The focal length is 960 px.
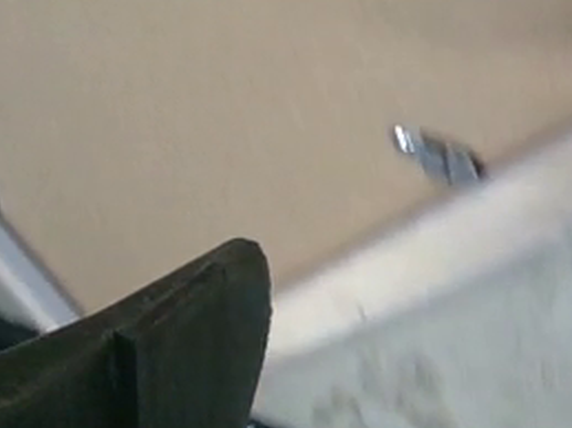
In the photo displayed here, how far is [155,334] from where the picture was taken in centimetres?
11.6

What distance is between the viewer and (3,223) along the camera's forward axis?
0.398 metres

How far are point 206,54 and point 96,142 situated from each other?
0.075 metres

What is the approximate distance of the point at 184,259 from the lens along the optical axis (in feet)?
1.042

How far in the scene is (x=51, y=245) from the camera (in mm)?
380

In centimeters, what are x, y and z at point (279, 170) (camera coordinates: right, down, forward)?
(-0.1, -1.1, 25.3)

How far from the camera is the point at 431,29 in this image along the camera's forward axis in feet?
0.619

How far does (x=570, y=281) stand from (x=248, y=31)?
9.4 cm

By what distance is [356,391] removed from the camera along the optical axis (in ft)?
0.964

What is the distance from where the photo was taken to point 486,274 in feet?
0.722

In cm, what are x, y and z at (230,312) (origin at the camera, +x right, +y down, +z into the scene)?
(-0.7, 1.3, 13.9)

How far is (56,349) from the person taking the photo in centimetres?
10.9

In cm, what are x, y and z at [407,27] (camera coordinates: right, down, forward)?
(2.4, -3.7, 19.3)

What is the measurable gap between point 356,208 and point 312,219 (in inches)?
0.75

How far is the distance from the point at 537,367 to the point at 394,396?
0.206ft

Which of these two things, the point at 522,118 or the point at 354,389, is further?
the point at 354,389

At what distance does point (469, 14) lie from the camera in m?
0.179

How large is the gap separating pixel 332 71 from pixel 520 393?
9.2 centimetres

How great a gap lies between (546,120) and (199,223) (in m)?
0.140
